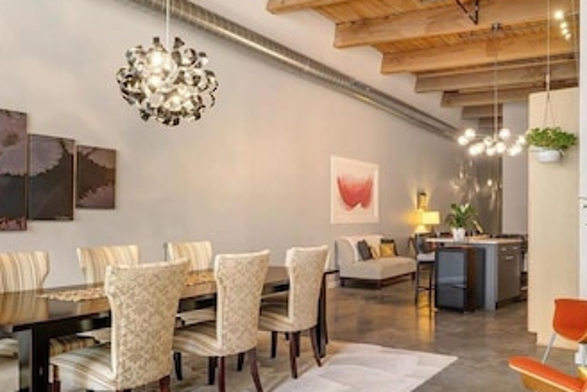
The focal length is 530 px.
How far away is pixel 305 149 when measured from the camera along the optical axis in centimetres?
834

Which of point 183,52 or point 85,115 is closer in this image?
point 183,52

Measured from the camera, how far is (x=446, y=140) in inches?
516

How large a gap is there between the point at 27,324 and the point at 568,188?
4.58 metres

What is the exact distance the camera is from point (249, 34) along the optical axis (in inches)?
264

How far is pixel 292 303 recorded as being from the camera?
3.91 meters

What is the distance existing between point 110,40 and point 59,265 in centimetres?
224

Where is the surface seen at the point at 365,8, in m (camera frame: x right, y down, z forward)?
(1.14, -2.84, 7.98)

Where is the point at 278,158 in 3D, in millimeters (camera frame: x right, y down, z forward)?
(-174, -540, 7786)

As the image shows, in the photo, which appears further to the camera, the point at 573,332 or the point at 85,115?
the point at 85,115

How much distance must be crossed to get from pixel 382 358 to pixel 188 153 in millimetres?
3335

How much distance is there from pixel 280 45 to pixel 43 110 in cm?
327

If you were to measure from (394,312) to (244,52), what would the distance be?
12.8ft

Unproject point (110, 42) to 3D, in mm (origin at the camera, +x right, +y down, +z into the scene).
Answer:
(-1764, -1512, 5544)

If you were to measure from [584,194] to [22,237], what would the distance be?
4.73 meters

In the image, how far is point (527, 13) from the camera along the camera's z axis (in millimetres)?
6939

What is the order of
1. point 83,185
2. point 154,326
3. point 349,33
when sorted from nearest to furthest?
point 154,326, point 83,185, point 349,33

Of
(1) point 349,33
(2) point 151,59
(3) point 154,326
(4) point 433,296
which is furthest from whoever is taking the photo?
(1) point 349,33

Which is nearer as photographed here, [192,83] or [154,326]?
[154,326]

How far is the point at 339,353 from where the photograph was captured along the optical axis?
4.67m

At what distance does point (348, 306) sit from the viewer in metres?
7.08

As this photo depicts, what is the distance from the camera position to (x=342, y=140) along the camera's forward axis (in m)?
9.27

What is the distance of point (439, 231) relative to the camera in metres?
11.6
